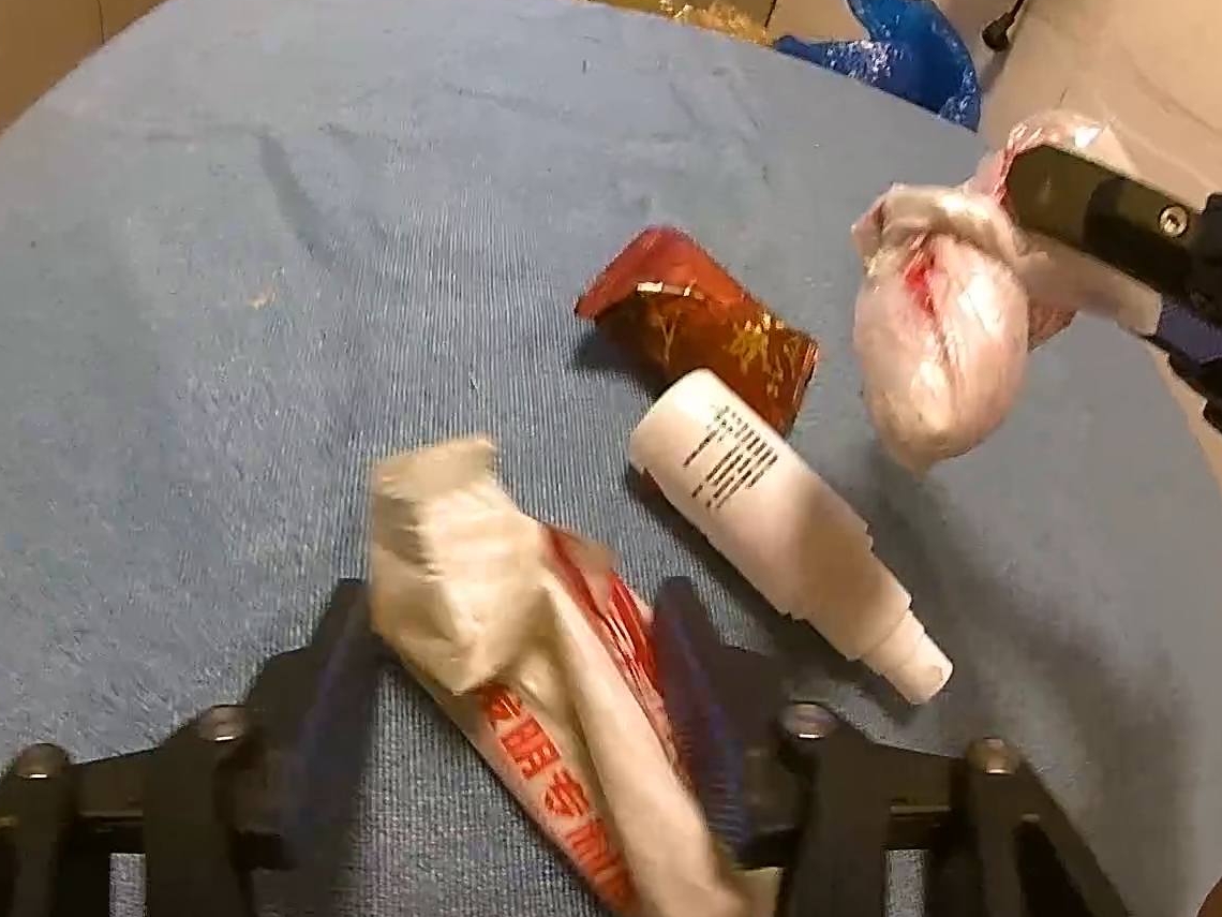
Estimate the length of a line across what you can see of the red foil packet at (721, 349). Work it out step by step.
True size ≈ 6.9 cm
Edges: (612, 260), (798, 413)
Size in pixels = √((798 - 612)² + (413 - 260)²) = 241 px
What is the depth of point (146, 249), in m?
0.19
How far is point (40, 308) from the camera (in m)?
0.17
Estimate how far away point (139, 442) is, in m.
0.15
